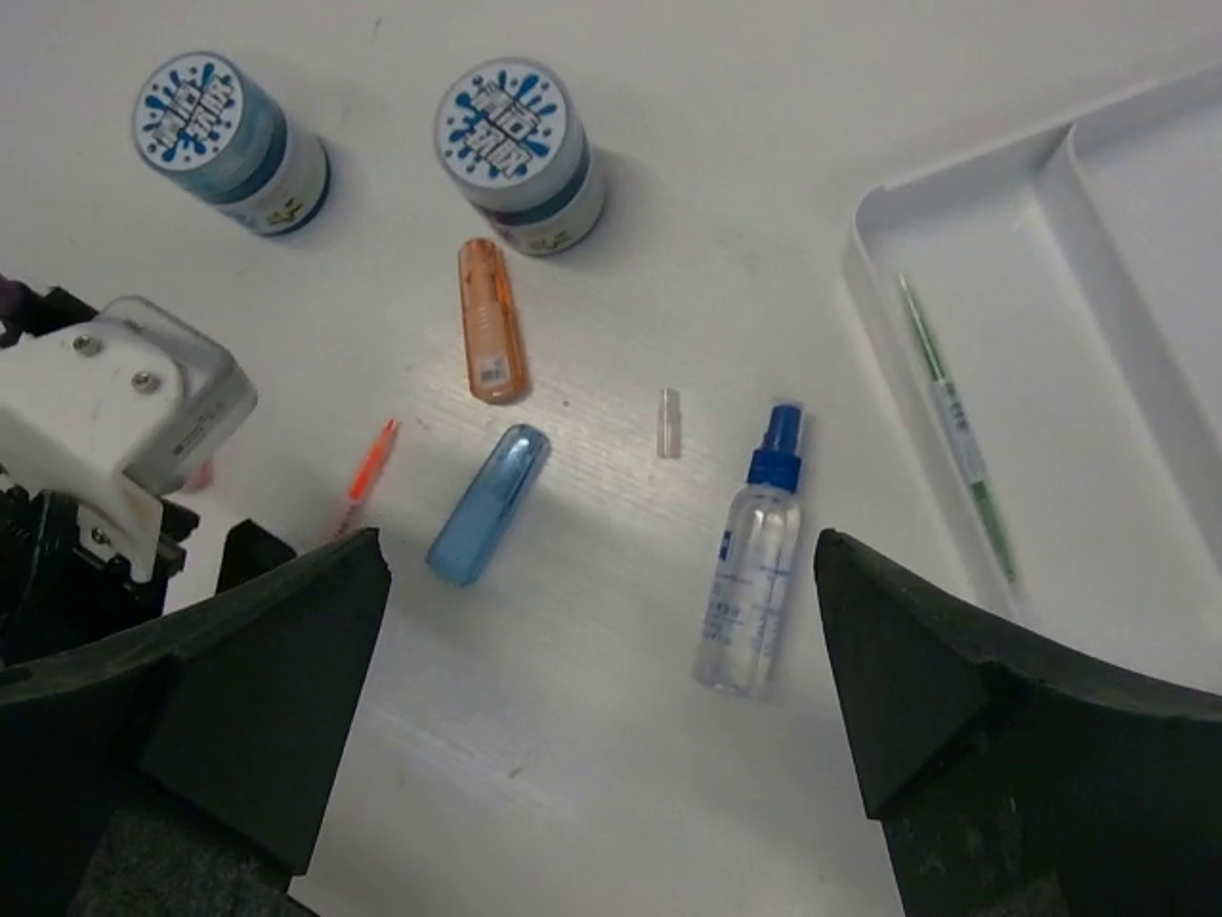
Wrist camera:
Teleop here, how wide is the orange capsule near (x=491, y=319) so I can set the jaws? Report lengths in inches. I'd say 1.1 in.
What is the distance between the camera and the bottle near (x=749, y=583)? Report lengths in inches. Depth: 12.6 in.
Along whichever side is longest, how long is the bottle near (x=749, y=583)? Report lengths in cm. It measures roughly 12.9 cm.
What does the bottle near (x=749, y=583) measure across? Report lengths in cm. roughly 3.2 cm
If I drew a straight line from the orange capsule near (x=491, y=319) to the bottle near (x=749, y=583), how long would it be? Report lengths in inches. Somewhere around 7.0 in.
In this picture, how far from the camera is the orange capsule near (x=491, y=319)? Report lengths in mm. It's roughly 372 mm from the lens.
